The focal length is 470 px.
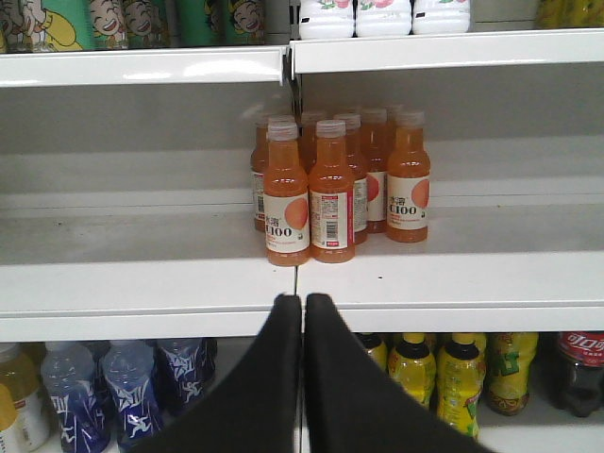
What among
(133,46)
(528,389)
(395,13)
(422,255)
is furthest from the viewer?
(528,389)

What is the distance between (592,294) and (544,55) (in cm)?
30.1

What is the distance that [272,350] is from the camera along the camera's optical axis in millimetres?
87

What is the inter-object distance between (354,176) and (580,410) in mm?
532

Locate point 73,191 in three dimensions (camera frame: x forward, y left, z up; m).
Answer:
(0.875, 0.424, 0.038)

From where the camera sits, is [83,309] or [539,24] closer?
[83,309]

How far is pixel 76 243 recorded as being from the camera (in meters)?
0.767

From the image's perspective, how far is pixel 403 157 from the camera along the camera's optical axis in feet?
2.264

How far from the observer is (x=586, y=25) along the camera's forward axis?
2.068 ft

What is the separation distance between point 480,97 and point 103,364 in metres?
0.738

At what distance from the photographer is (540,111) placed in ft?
2.647

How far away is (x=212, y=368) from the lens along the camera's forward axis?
2.855 ft

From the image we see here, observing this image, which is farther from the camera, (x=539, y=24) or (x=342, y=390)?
(x=539, y=24)

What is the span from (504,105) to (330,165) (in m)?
0.377

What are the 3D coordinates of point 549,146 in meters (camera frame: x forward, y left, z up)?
(0.826, -0.438, 0.114)

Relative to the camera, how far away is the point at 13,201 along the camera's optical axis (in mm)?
881

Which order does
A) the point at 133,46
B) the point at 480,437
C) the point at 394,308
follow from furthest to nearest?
the point at 480,437 > the point at 133,46 > the point at 394,308

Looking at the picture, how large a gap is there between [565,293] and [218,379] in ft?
1.989

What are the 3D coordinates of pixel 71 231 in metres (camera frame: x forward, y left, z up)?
(0.815, 0.398, -0.035)

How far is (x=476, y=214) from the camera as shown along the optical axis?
81.9 centimetres

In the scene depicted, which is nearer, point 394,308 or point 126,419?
point 394,308

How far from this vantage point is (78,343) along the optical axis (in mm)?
686

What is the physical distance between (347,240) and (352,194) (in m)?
0.066
